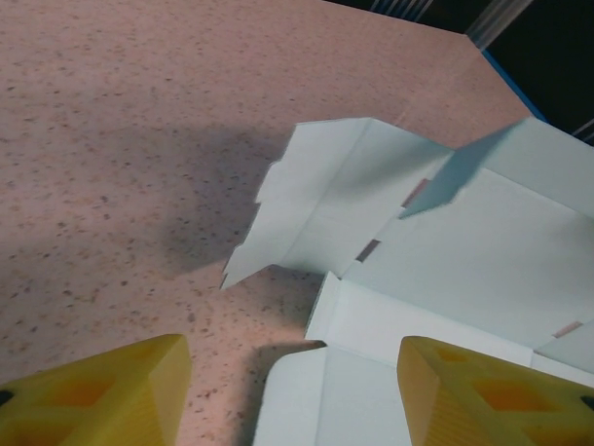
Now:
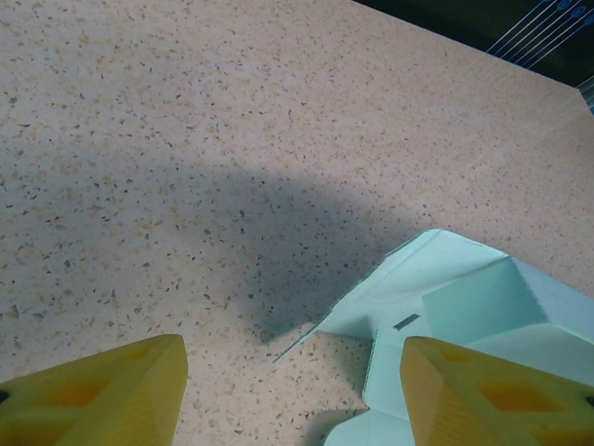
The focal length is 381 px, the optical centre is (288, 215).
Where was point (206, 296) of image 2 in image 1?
[68, 291]
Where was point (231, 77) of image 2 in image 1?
[78, 62]
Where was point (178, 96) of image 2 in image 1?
[11, 88]
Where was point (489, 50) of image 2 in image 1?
[372, 8]
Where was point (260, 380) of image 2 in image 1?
hidden
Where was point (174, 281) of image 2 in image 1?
[24, 283]
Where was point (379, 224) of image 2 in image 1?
hidden
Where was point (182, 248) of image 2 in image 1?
[31, 246]
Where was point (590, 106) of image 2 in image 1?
[481, 49]
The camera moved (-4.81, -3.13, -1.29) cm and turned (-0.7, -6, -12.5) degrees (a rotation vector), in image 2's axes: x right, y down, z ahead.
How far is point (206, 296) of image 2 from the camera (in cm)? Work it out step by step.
In image 1: (68, 291)
Lens distortion: small
Without the rotation = (68, 291) rotated by (0.7, 6, 12.5) degrees = (109, 240)
Disparity in x = 109 − 206 = -97 px
Pixels from centre = 109 − 288 = -179 px
Depth = (focal length × move right − pixels from centre × move ahead) ÷ disparity = (381 × (-4.81) − (-179) × (-1.29)) ÷ (-97) = (-1832.61 − 230.91) ÷ (-97) = -2063.52 ÷ (-97) = 21.3 cm
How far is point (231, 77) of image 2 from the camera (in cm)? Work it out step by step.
In image 1: (78, 62)
Lens distortion: small
Without the rotation = (78, 62) rotated by (0.7, 6, 12.5) degrees = (162, 28)
Disparity in x = 162 − 231 = -69 px
Pixels from centre = 162 − 288 = -126 px
Depth = (focal length × move right − pixels from centre × move ahead) ÷ disparity = (381 × (-4.81) − (-126) × (-1.29)) ÷ (-69) = (-1832.61 − 162.54) ÷ (-69) = -1995.15 ÷ (-69) = 28.9 cm
